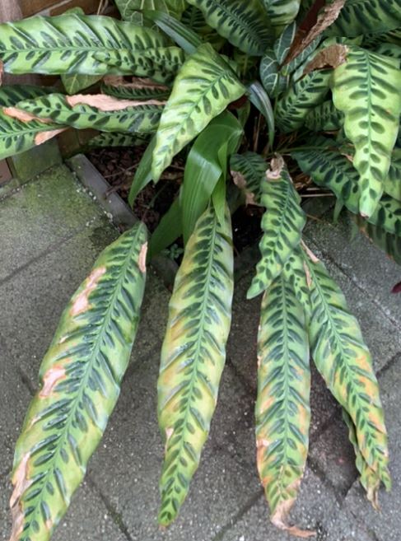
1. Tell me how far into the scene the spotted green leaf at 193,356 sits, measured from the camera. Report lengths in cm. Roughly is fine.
Close to 89 centimetres.
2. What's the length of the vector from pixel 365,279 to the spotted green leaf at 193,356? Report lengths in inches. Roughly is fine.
I get 12 inches.
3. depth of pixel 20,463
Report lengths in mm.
Close to 847 millimetres.
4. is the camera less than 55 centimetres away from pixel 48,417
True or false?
false
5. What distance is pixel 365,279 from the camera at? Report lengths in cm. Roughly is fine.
The camera is 111 centimetres from pixel 365,279.
